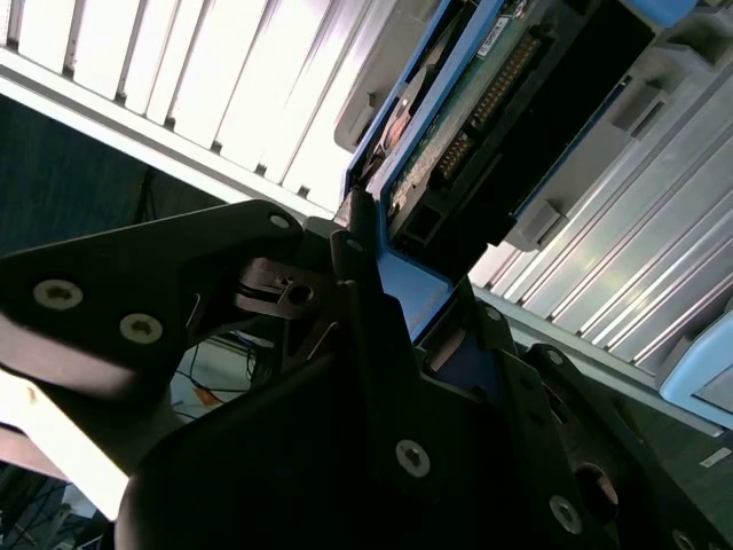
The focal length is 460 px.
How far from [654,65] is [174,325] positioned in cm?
38.1

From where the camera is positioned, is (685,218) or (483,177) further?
(685,218)

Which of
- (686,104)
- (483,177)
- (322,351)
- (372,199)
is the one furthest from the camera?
(686,104)

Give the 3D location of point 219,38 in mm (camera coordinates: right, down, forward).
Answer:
(-107, -171, 330)

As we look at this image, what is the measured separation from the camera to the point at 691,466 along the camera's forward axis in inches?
73.99

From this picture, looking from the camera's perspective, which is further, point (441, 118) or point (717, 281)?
point (717, 281)

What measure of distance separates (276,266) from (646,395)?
54.6 cm

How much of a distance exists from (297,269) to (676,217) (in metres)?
0.412

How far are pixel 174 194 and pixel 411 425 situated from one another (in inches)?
50.45

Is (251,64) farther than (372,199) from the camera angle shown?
Yes

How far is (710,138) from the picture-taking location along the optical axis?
0.361 metres

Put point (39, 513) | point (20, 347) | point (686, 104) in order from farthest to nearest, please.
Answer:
point (39, 513) → point (686, 104) → point (20, 347)

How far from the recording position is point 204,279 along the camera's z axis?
0.309 ft

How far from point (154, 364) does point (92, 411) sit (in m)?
0.012

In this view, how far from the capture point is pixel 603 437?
10.3 cm

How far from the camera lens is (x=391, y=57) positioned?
0.329 metres

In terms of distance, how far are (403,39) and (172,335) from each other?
31.2 centimetres

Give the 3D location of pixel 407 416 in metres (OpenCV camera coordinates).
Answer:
(0.007, 0.024, 0.075)

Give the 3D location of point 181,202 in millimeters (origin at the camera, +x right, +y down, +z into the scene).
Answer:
(-500, -188, 1233)

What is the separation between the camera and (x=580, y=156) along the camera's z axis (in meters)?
0.362

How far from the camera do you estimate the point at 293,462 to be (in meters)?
0.065

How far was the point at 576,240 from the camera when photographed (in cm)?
41.2

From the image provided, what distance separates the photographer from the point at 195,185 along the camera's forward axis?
0.387 metres
